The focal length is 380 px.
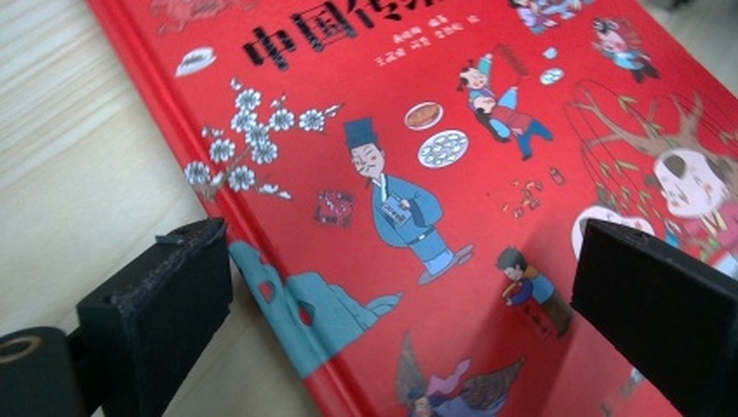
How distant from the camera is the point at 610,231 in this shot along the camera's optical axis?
0.253ft

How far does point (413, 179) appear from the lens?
0.321 feet

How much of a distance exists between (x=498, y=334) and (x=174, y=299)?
70 mm

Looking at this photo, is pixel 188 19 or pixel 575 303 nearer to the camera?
pixel 575 303

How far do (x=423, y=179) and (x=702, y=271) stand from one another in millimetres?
58

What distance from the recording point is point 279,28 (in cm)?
10.9

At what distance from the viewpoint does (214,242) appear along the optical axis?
76mm

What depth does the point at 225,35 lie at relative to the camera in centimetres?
10.7

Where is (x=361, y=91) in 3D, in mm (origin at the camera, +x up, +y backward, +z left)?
(33, -105, 2)

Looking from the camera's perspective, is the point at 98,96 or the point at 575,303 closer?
the point at 575,303

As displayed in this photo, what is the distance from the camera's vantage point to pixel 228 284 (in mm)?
83

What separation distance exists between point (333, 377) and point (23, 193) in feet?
0.33

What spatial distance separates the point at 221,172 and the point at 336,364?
0.176 ft

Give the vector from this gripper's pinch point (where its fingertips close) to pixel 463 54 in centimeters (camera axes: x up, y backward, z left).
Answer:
(5.4, 0.0, -1.9)

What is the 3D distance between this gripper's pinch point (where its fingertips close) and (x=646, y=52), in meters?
0.11

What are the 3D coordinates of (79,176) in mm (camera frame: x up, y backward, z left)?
(9, -108, 83)

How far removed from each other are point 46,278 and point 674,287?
14.0cm

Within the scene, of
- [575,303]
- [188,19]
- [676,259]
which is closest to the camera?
[676,259]

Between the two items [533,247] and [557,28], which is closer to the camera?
[533,247]

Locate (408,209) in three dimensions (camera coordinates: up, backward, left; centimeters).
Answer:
(0.0, -9.5, -1.0)

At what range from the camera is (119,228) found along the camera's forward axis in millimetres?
104

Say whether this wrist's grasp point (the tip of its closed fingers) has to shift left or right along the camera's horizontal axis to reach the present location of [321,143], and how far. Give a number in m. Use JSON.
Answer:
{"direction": "left", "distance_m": 0.022}

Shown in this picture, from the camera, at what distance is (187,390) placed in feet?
0.31

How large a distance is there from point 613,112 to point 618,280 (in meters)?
0.06

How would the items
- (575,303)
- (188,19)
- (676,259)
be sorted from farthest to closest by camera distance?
(188,19) → (575,303) → (676,259)

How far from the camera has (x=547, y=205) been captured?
100 millimetres

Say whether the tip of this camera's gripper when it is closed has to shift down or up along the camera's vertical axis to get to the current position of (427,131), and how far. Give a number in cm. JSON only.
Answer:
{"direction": "up", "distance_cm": 2.8}
